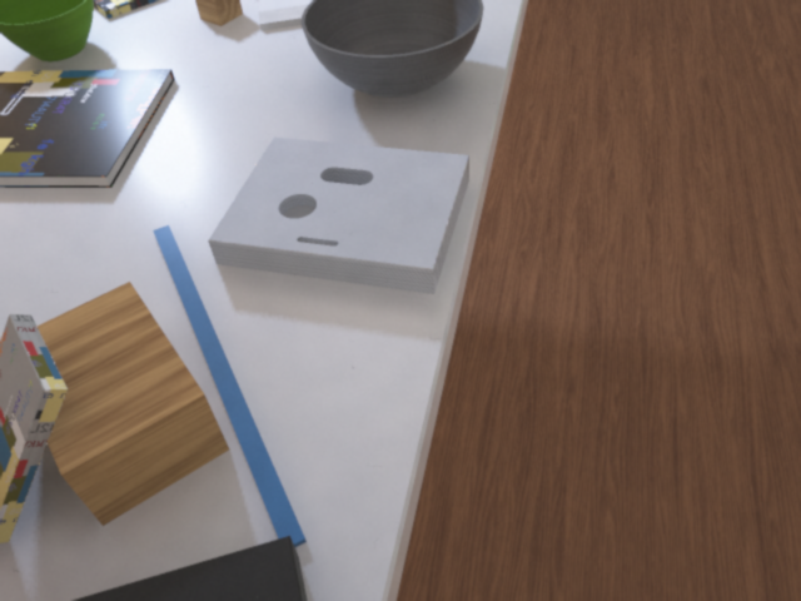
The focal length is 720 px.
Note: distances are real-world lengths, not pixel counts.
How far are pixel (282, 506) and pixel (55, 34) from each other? 52.7 centimetres
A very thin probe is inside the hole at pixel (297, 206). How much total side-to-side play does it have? 2.6 centimetres
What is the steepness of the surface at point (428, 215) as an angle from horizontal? 0 deg
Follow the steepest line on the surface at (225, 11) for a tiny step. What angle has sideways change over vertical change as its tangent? 0 deg
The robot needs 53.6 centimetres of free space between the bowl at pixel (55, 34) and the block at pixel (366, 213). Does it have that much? Nope
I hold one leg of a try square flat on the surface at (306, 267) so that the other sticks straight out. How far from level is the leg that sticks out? 0 deg
